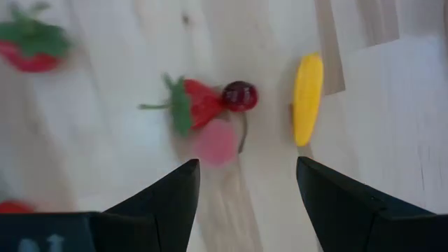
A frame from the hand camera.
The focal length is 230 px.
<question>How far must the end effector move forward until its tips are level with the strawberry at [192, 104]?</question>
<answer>about 3.6 cm</answer>
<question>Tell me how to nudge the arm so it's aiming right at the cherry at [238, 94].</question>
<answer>left by 0.2 cm and up by 2.6 cm</answer>
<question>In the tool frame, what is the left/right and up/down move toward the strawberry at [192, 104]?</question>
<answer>left by 3.0 cm and up by 2.2 cm</answer>
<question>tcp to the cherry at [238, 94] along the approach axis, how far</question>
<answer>about 4.8 cm</answer>
